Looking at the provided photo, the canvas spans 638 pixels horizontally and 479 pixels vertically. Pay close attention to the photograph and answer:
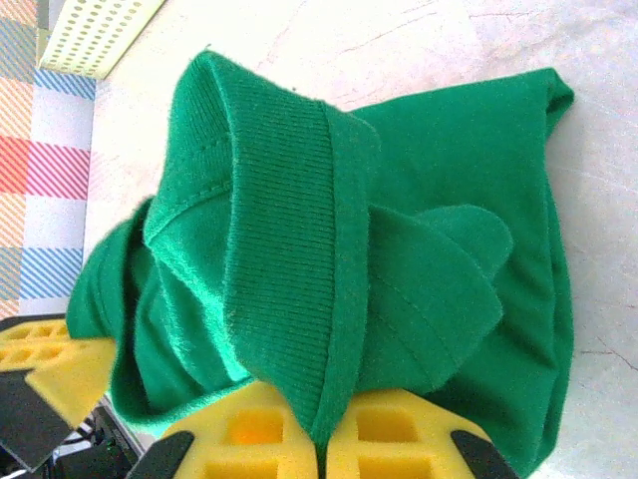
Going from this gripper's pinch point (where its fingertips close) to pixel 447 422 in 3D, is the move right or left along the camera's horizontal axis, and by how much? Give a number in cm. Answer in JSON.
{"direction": "right", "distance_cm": 2.1}

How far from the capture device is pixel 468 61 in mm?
178

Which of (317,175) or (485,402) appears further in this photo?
(485,402)

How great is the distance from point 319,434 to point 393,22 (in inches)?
8.31

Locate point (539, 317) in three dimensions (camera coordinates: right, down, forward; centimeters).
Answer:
(8.0, 2.7, 13.8)

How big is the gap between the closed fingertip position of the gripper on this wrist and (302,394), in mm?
30

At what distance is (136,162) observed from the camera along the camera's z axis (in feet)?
1.575

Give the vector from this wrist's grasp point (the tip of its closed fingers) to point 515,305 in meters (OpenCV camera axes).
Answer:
(0.071, -0.012, 0.047)

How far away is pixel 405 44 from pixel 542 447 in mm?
190

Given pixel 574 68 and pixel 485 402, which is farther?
pixel 574 68

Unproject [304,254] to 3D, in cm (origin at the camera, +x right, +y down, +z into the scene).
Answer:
(-0.2, 0.2, 6.6)

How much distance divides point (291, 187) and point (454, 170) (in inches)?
4.41

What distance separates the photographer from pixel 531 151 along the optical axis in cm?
14.4

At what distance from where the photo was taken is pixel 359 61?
225mm

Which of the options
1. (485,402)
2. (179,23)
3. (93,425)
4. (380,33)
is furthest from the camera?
(93,425)

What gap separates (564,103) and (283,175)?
13.6 cm

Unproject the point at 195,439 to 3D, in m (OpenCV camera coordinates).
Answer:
(-0.019, 0.032, 0.062)

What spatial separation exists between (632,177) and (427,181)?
0.229 ft

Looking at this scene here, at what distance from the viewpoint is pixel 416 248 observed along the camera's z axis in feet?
0.256

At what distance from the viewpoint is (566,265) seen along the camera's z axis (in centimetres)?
14.5

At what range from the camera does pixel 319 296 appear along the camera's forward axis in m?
0.065

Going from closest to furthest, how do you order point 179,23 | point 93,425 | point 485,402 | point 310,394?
point 310,394 < point 485,402 < point 179,23 < point 93,425

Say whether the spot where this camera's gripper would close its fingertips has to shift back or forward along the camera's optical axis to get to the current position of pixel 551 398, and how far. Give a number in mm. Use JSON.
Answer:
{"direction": "forward", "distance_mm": 45}

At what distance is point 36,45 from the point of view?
61.0cm

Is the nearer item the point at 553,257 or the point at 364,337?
the point at 364,337

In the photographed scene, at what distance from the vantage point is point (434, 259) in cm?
7.8
